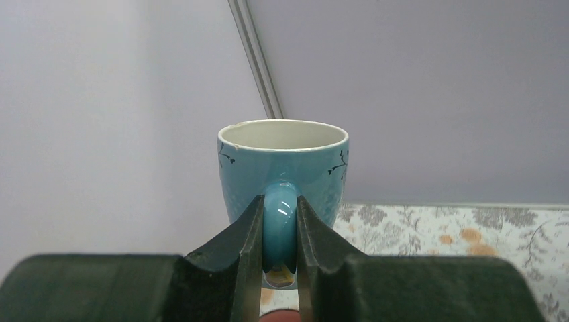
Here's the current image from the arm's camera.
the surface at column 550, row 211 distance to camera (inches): 19.2
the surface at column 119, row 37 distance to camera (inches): 14.1
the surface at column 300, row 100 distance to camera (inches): 25.7
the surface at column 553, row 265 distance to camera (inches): 15.9
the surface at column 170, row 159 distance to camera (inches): 16.5
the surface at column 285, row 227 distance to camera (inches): 4.7
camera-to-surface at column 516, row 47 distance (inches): 17.8
